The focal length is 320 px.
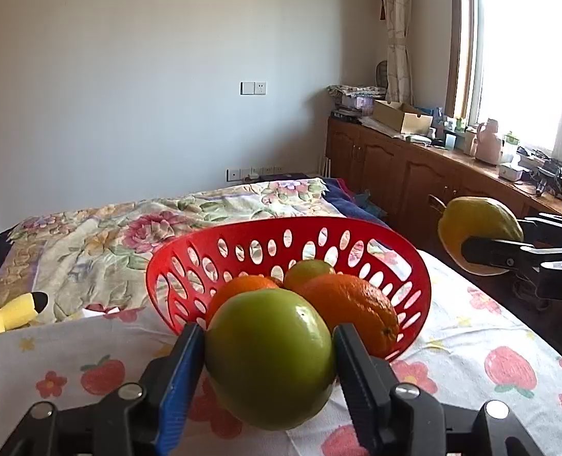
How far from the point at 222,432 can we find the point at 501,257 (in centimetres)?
24.3

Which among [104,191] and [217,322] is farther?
[104,191]

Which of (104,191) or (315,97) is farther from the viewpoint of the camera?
(315,97)

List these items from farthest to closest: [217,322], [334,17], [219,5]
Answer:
[334,17] > [219,5] > [217,322]

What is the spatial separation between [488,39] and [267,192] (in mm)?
1693

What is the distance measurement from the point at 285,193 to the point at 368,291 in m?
1.179

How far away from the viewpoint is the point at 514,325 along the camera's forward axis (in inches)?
12.91

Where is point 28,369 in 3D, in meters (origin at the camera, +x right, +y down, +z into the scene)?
(-0.262, 0.142, 0.224)

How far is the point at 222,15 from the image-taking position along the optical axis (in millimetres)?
1590

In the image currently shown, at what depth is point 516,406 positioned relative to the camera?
0.217 m

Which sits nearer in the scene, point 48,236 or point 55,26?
point 48,236

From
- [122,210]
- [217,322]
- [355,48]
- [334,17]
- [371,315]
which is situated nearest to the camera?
[217,322]

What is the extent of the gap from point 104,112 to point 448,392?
1997mm

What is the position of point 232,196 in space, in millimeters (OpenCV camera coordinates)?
(-200, -131, 1295)

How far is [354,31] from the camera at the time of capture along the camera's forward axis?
1.944 meters

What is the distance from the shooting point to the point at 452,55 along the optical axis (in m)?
1.500

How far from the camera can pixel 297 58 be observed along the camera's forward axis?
191.3 cm

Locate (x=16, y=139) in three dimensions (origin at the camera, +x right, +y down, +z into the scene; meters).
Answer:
(-1.600, -0.580, 1.369)

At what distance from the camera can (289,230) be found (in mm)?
371

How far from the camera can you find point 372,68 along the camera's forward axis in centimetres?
213.8

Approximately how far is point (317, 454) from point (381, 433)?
18.2 cm

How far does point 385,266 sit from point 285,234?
0.402 ft

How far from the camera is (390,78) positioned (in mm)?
1862
